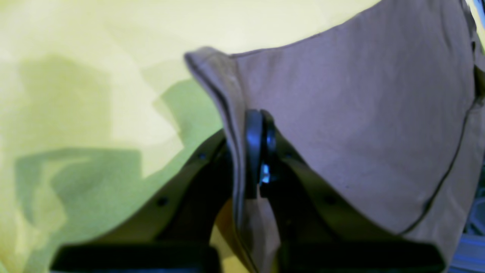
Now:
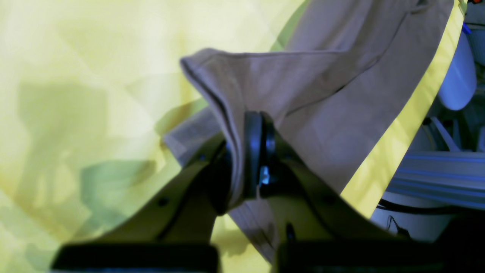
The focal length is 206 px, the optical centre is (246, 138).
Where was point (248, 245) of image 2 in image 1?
out of view
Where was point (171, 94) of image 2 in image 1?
hidden
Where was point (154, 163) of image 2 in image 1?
hidden
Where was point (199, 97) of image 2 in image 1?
hidden
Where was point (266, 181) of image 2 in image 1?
on the gripper
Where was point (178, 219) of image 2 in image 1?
on the gripper
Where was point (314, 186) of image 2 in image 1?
on the gripper
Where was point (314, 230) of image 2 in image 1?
on the gripper
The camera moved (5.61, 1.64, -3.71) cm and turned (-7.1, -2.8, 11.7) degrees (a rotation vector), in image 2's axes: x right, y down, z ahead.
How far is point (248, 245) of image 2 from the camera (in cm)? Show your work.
In image 1: out of view, so can't triangulate
Estimated depth: about 18.6 cm
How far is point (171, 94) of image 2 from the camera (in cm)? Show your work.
In image 1: hidden, so can't triangulate
Estimated depth: about 16.1 cm
